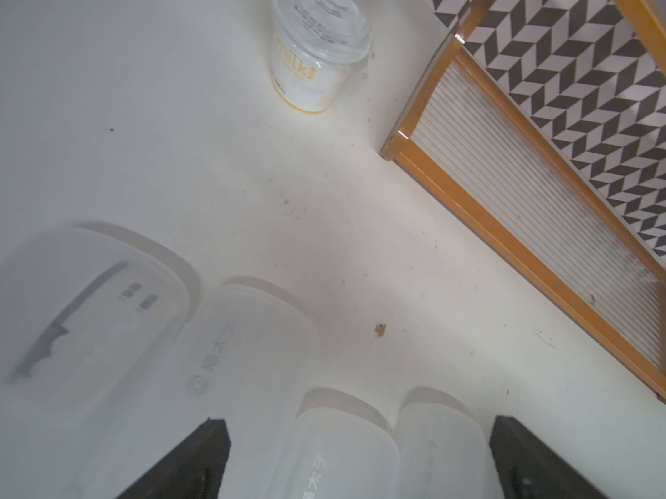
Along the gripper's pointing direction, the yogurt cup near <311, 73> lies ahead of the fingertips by 16.9 centimetres.
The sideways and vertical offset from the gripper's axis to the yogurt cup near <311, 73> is 2.1 centimetres to the left and 11.1 centimetres up.
